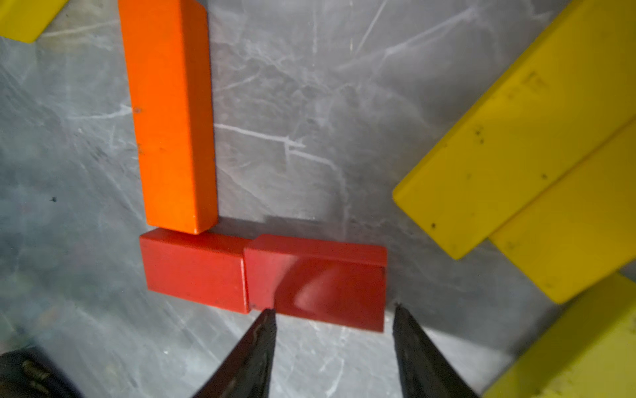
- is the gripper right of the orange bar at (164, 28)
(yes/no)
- Yes.
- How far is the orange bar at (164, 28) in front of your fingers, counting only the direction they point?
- 1.5 in.
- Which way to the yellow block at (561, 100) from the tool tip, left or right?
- Right.
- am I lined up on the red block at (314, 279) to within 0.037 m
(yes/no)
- Yes.
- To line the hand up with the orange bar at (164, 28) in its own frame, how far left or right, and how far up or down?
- Left 2.4 in / up 4.0 in.
